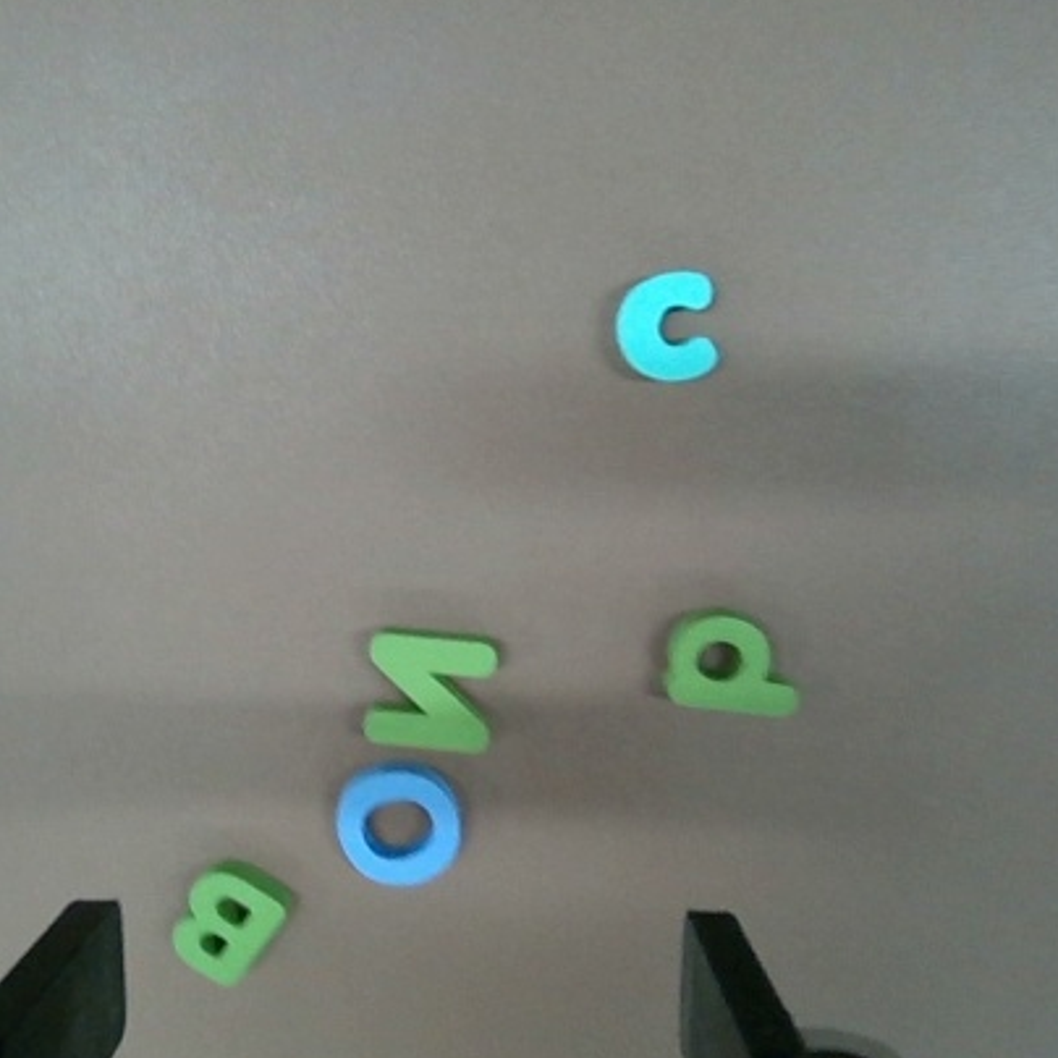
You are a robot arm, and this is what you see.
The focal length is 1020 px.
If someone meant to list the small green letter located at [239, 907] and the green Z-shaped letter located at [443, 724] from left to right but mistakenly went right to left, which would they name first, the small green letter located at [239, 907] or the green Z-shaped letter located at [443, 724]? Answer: the green Z-shaped letter
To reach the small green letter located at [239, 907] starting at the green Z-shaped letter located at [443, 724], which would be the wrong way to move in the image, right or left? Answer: right
